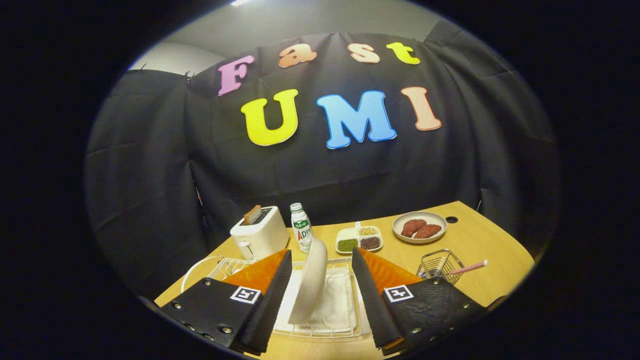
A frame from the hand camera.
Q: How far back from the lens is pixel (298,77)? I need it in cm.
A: 67 cm
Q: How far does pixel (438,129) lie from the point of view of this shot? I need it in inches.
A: 26 in
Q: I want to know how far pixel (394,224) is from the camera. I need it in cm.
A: 49 cm
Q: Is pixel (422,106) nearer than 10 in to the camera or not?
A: no
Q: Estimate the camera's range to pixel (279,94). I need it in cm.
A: 69 cm
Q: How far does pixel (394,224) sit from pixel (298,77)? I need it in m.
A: 0.90 m
